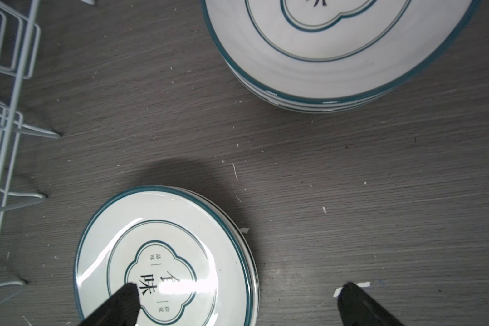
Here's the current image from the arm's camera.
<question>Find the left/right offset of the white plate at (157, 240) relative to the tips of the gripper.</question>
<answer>Estimate: 3.2 inches left.</answer>
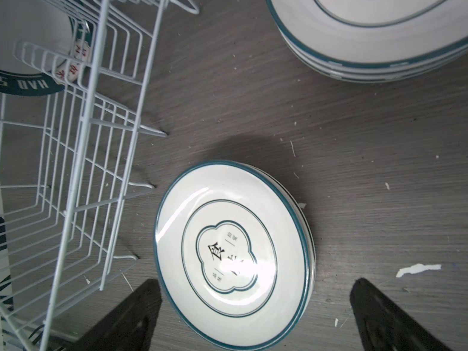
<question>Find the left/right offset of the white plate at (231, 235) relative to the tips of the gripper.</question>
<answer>Estimate: 1.2 inches left.</answer>
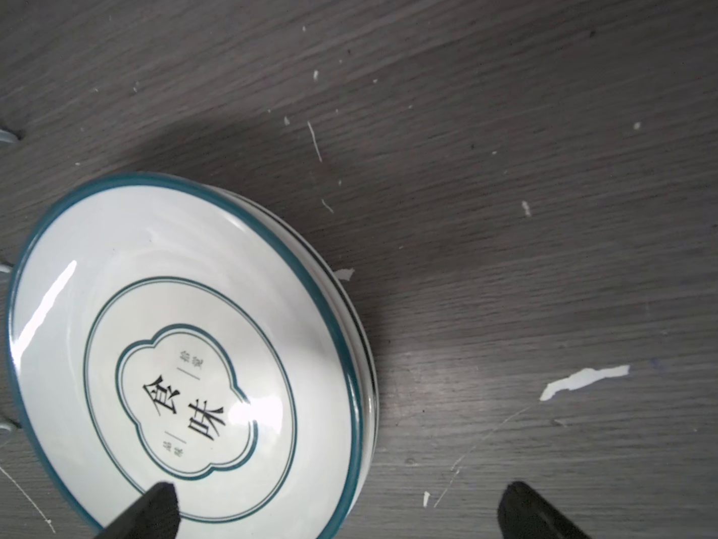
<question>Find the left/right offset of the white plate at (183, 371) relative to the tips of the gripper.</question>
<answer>Estimate: 2.9 inches left.</answer>
